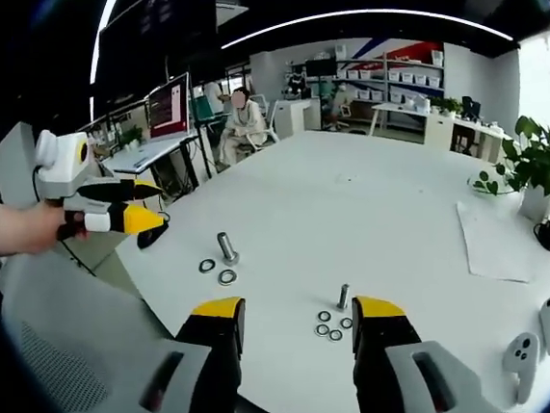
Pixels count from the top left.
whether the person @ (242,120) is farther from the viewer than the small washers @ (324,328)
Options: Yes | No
Yes
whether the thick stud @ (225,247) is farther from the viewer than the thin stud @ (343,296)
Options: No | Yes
Yes
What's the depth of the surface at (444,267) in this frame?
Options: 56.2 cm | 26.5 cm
26.5 cm
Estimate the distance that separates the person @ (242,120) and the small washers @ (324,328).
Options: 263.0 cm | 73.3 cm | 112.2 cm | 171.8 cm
263.0 cm
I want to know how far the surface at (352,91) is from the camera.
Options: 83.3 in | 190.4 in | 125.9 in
190.4 in
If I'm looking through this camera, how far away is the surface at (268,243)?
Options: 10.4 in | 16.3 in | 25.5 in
16.3 in
